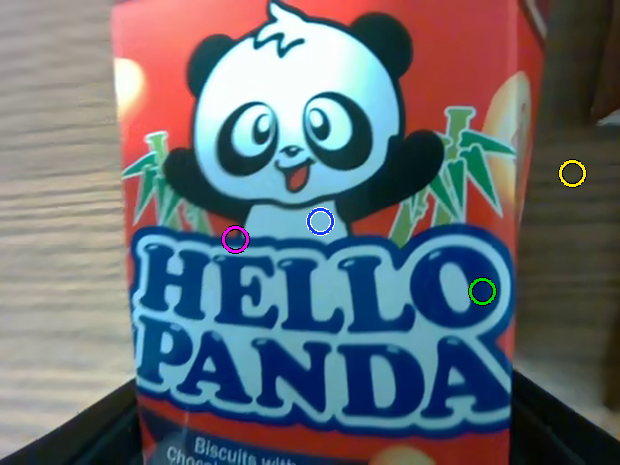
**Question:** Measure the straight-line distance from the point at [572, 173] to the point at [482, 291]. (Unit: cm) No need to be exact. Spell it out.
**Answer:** six centimetres

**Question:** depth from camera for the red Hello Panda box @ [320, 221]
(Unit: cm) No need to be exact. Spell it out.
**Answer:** six centimetres

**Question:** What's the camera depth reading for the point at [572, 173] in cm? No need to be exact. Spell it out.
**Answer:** ten centimetres

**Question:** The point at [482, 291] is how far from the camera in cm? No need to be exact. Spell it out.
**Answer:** six centimetres

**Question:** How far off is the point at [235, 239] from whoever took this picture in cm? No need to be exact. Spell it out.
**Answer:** six centimetres

